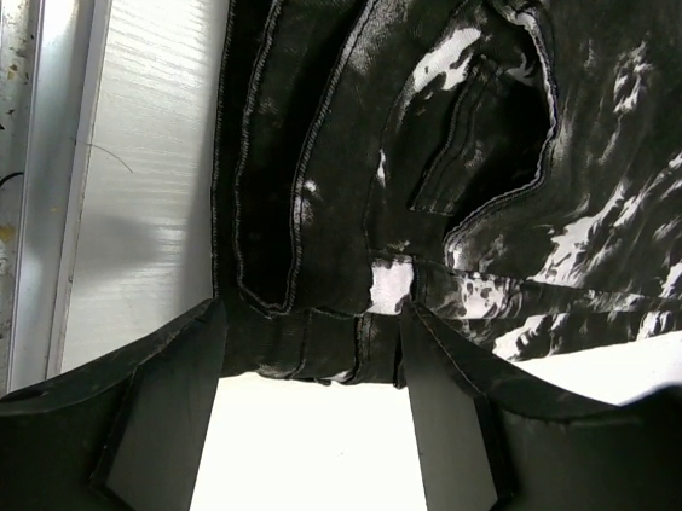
**Which one's further back, the spot at pixel (414,359) or the spot at pixel (529,68)?**
spot at pixel (529,68)

**distance from camera to the spot at pixel (13,285)? (in millimeters) Number only.**
156

**What's the depth of the spot at pixel (360,377) in this frame? (in millimeters) Number only.**
220

